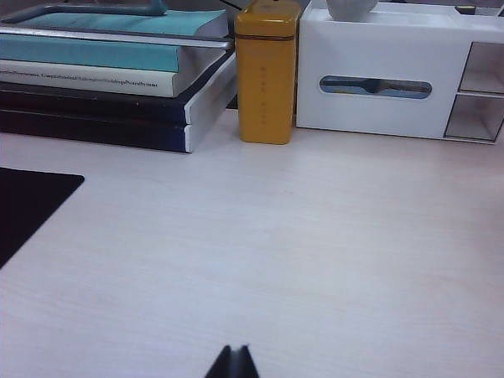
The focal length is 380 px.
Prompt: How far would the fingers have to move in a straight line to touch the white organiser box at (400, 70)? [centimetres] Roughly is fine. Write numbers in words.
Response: thirty-nine centimetres

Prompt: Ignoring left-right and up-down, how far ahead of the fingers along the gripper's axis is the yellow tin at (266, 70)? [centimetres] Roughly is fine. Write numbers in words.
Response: thirty-four centimetres

